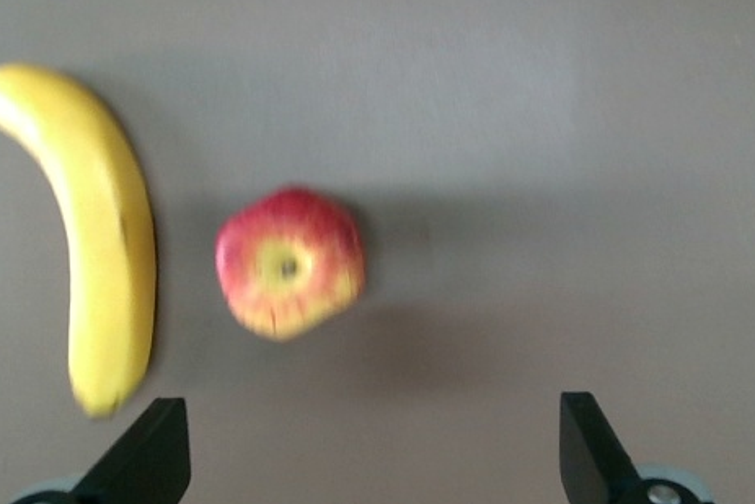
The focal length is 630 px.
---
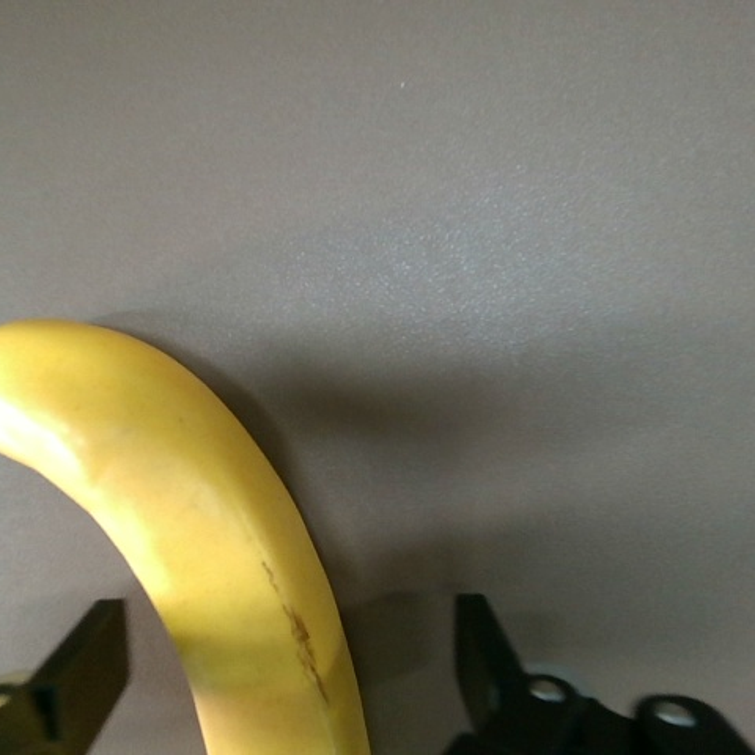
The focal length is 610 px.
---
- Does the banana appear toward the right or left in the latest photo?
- left
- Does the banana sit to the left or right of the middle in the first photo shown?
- left
